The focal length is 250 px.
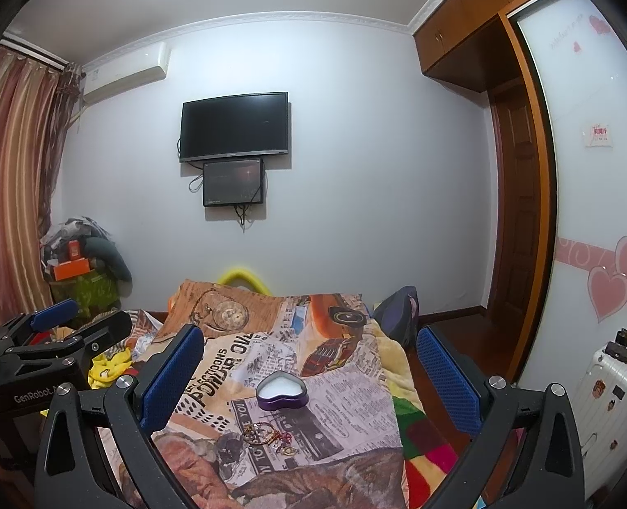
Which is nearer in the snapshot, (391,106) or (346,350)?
(346,350)

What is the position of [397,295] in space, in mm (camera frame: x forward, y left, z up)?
(1618, -564, -270)

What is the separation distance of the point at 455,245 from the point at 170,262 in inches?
84.08

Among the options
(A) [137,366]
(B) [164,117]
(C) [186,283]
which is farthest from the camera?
(B) [164,117]

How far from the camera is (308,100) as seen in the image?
1477 mm

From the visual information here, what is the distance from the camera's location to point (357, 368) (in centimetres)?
55.6

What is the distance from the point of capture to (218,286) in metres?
0.976

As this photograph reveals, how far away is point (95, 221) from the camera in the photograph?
1400 millimetres

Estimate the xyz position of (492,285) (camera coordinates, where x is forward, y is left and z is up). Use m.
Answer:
(1.781, -1.548, -0.264)

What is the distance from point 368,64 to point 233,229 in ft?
5.114

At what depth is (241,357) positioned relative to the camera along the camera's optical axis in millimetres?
562

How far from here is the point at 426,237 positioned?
173.9 centimetres

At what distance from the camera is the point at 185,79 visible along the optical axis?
1.343 metres

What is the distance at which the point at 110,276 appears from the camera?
142.6cm

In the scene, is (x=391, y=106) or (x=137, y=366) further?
(x=391, y=106)

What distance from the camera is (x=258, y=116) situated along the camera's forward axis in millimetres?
1405

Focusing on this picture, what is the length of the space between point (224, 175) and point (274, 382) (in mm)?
1318

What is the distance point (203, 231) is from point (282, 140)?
30.70 inches

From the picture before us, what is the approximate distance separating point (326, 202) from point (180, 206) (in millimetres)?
978

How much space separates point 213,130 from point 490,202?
2.193 meters

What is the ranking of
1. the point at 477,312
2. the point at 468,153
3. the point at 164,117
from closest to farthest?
the point at 164,117 → the point at 468,153 → the point at 477,312

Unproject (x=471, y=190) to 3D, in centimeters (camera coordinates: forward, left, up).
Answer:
(170.9, -127.0, 51.6)

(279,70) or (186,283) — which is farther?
(279,70)
